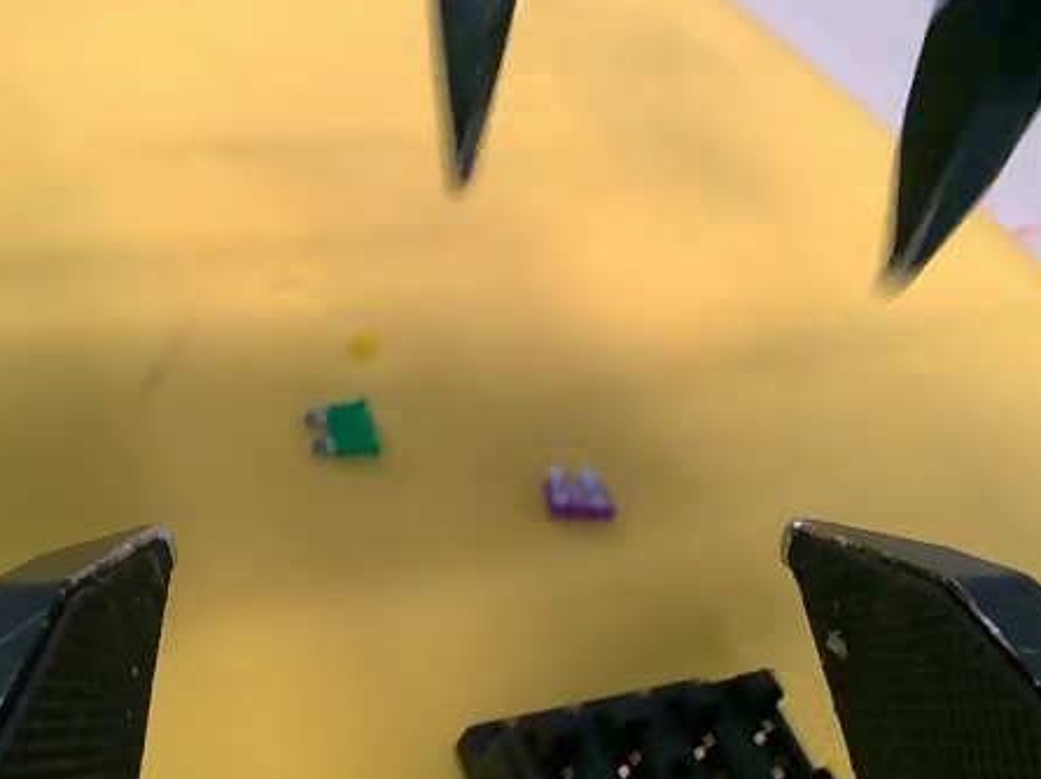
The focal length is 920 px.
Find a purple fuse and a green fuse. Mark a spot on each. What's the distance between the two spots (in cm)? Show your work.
Purple fuse: pixel (575, 495), depth ≈ 24.9 cm
Green fuse: pixel (346, 425), depth ≈ 24.9 cm
Gap in the image plane ≈ 6.5 cm
Depth gap = 24.9 - 24.9 = 0.0 cm
Total distance = √(gap in the image plane² + depth gap²) = √(6.5² + 0.0²) = 6.5 cm
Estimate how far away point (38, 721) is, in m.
0.066
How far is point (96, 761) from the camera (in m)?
0.077
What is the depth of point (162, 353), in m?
0.255
